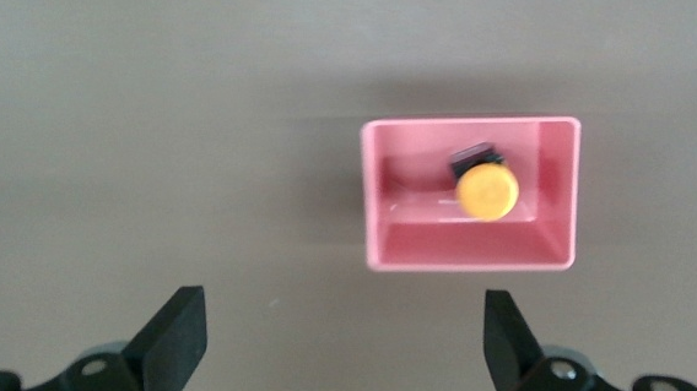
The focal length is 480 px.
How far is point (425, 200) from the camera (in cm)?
40.2
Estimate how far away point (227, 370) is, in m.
0.44
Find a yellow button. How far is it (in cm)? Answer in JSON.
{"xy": [489, 189], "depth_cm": 31.3}
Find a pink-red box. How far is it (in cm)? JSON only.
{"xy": [420, 231], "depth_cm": 39.5}
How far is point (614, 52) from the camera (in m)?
0.37
